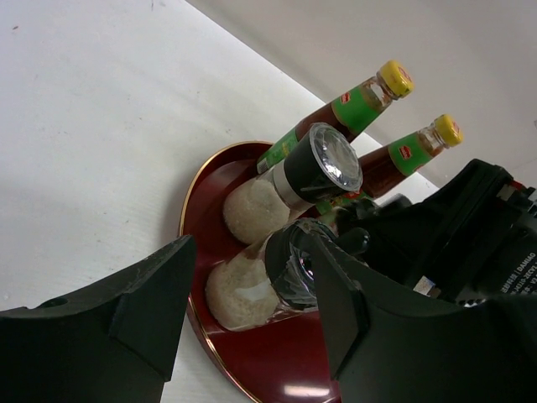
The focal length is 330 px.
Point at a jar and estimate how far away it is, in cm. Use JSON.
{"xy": [258, 289], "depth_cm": 24.5}
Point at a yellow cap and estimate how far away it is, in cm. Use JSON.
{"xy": [398, 80], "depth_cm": 26.9}
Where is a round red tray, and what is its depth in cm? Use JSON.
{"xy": [277, 361], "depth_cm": 30.0}
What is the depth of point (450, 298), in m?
0.21
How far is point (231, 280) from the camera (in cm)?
26.6
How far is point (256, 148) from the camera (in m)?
0.39
